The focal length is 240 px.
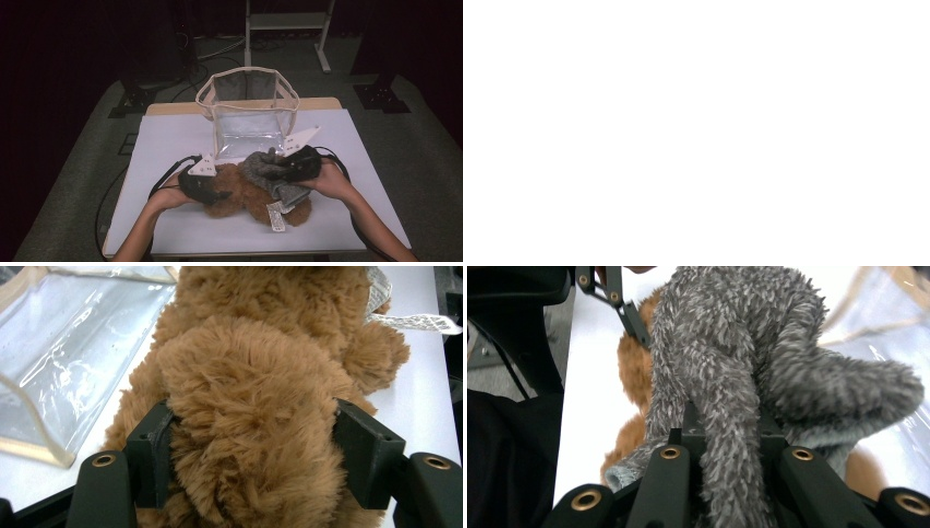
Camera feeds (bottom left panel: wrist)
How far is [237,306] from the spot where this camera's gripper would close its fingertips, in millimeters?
52

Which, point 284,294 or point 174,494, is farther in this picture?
point 284,294

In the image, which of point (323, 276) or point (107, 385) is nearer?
point (323, 276)

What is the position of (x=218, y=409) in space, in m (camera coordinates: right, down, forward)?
(-0.005, 0.004, 0.085)

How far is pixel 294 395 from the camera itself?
87 mm

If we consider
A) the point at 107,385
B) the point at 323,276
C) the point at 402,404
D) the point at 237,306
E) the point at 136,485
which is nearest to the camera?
the point at 136,485

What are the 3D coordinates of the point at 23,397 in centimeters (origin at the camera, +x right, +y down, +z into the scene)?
(-20.5, 0.0, 23.2)

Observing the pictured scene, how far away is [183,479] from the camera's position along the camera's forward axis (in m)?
0.082

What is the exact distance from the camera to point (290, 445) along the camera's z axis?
80mm

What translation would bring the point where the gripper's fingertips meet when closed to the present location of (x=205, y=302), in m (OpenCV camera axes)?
(-0.023, -0.059, 0.014)

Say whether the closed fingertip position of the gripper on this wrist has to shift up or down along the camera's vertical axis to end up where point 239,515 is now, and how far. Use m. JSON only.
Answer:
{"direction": "down", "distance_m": 0.031}

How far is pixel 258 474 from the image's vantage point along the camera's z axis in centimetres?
7.8

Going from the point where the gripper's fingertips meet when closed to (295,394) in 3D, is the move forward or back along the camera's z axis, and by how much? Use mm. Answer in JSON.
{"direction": "back", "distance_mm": 26}

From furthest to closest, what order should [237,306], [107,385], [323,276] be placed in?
[107,385], [323,276], [237,306]

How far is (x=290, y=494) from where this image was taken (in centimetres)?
7.6

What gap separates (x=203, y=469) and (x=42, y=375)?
0.830ft

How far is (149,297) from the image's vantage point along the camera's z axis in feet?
0.960

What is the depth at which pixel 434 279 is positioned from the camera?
27.4 centimetres

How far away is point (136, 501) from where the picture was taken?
0.231 feet

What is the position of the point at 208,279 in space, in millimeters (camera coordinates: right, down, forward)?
(-12, -64, 128)

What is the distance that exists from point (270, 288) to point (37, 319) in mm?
304

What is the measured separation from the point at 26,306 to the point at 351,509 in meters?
0.406

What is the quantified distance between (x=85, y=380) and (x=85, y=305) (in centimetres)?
11.9

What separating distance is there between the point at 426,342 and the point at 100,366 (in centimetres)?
32.6

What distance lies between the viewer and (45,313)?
292 millimetres

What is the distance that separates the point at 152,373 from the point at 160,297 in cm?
22.2

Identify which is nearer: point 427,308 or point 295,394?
point 295,394
